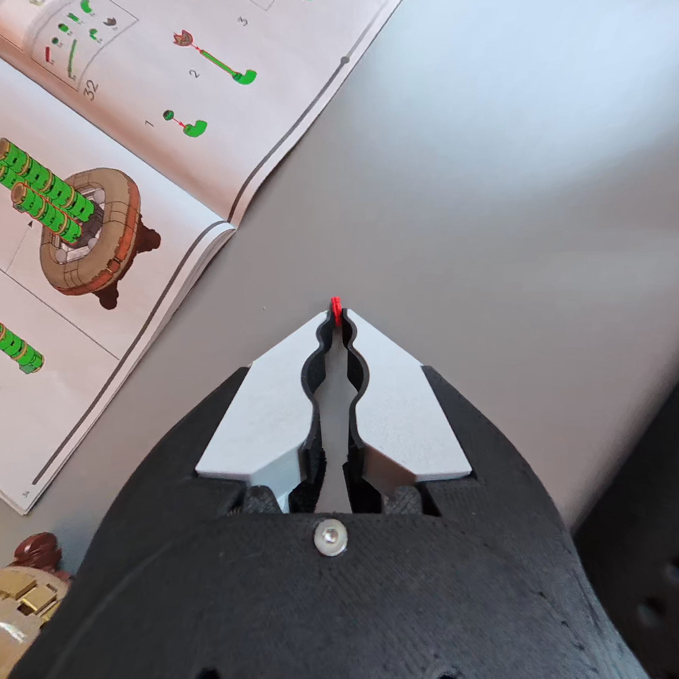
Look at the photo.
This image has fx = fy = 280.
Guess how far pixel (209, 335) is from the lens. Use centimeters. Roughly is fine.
Its depth is about 16cm.

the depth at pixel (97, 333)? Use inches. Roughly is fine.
6in from the camera.

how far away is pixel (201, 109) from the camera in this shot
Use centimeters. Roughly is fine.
About 16cm.

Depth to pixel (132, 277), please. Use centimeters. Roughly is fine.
It's about 15cm away.

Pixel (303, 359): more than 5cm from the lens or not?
Yes.

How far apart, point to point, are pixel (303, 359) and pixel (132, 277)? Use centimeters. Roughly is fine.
~12cm

